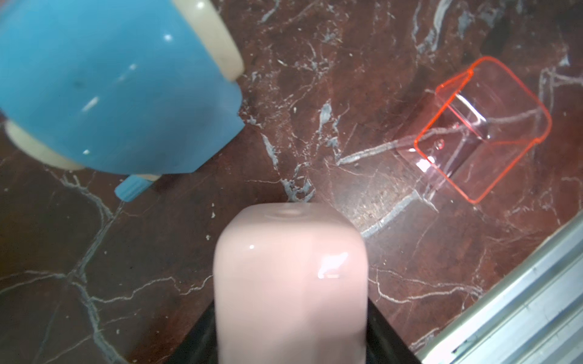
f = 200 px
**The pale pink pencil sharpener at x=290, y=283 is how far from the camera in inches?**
2.7 in

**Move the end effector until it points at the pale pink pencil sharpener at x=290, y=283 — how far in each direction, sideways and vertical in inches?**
left: 0.0 in / up: 1.1 in

